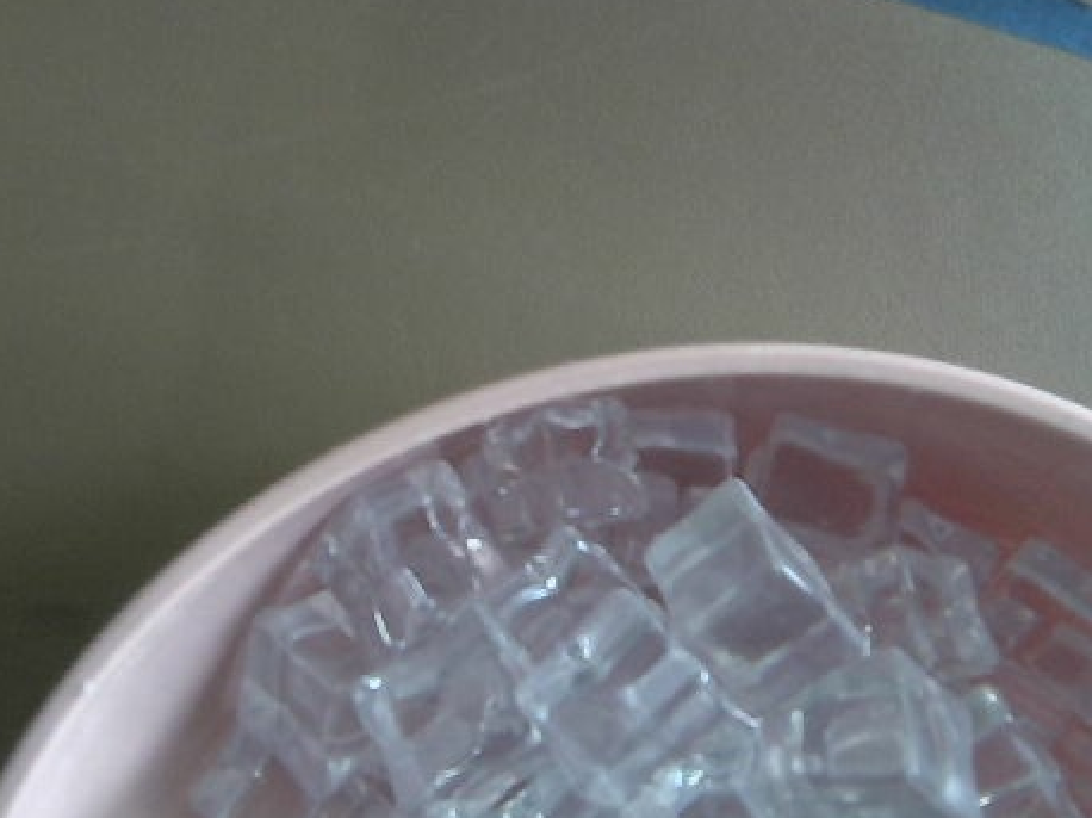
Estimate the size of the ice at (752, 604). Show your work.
Physical size ~ 2.9 cm
Edge pixels: (682, 520), (813, 677)
Apparent size = sqrt((813 - 682)**2 + (677 - 520)**2) = 204 px
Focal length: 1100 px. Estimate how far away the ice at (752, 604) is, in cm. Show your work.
Distance from the camera = focal length * physical size / apparent size = 1100 * 2.9 / 204 = 15.6 cm
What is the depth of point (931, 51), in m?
0.219
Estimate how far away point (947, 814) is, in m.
0.161
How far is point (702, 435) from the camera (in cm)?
18.5
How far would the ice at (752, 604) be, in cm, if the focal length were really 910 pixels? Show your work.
Distance from the camera = focal length * physical size / apparent size = 910 * 2.9 / 204 = 12.9 cm
